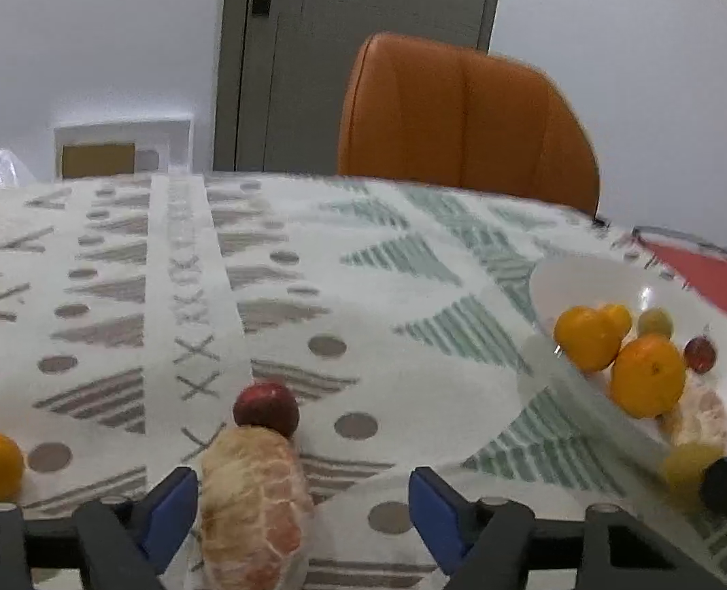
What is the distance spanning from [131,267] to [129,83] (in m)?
1.389

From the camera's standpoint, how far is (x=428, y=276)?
324mm

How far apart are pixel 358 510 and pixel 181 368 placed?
95 millimetres

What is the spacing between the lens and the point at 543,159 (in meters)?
0.789

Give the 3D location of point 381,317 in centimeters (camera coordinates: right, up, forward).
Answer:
(0.9, -1.2, 26.9)

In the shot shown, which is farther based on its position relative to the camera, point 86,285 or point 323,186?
point 323,186

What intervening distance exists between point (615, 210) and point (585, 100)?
0.318 m

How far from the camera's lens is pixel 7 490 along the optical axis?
0.133 metres

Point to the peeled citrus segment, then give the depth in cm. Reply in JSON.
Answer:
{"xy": [255, 518], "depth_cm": 14.0}

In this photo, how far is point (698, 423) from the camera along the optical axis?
0.706 feet

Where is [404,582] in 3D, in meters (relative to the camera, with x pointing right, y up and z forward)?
(0.016, -0.092, 0.145)

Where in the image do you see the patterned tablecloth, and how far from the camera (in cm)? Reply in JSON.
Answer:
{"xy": [189, 284], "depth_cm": 26.7}

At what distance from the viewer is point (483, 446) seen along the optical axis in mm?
202

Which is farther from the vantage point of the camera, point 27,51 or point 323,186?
point 27,51

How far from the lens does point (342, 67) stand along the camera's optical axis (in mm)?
1524

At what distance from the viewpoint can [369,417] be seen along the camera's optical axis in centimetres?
20.7

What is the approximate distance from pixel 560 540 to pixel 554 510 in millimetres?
109

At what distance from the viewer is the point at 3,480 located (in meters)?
0.131

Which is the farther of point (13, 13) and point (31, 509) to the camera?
point (13, 13)
